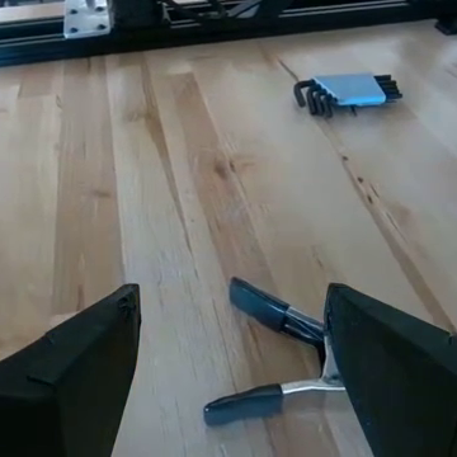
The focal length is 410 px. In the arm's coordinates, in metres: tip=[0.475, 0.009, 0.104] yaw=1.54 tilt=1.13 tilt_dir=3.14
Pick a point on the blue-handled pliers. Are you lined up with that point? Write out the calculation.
Blue-handled pliers: pixel (248, 405)
Going straight down, the gripper lands at: (238, 442)
Gap right in the image ≈ 0.005 m
Gap up in the image ≈ 0.011 m
Image right, in the arm's axes = (cos(yaw), sin(yaw)) = (cos(1.54), sin(1.54)) = (0.031, 1.000)
Image up, in the arm's axes = (-sin(yaw), cos(yaw)) = (-1.000, 0.031)
Move = gap right · image right + gap up · image up = 0.005 · (0.031, 1.000) + 0.011 · (-1.000, 0.031) = (-0.011, 0.005) m
Goal = tip + move = (0.475, 0.009) + (-0.011, 0.005) = (0.464, 0.014) m
Distance to move = √((-0.011)² + 0.005²) = 0.012 m
Lined up (within 0.02 m)? 0.012 < 0.02, so yes
